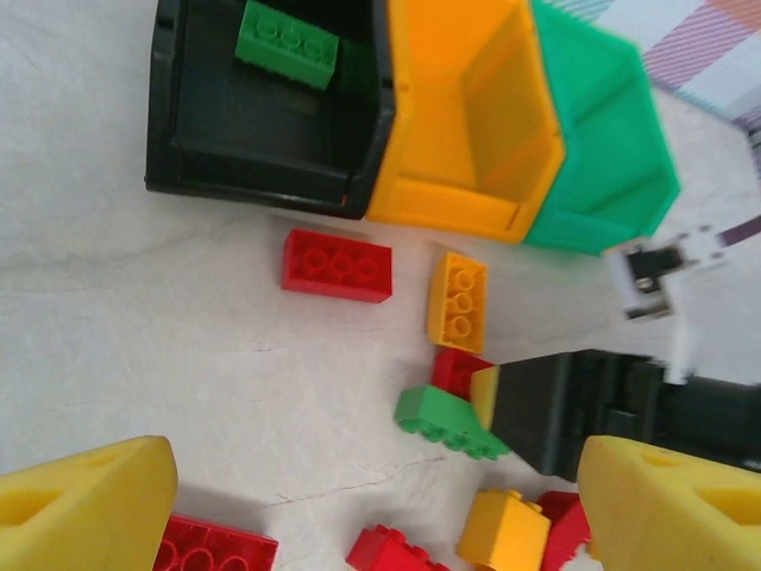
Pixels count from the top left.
Should someone behind the camera, looking the same way, grab the black container near 239,131 with their right or left hand if they want to reach across their body? Answer: Right.
Suppose the wrist-camera picture is spun 180 degrees. Of the red lego near 324,264 or the green lego near 429,411, which ends up closer to the image's top? Answer: The green lego.
If the camera rolled a half turn around its lens axis, which side of the image would the black container near 239,131 be on, left or right? Answer: Right.
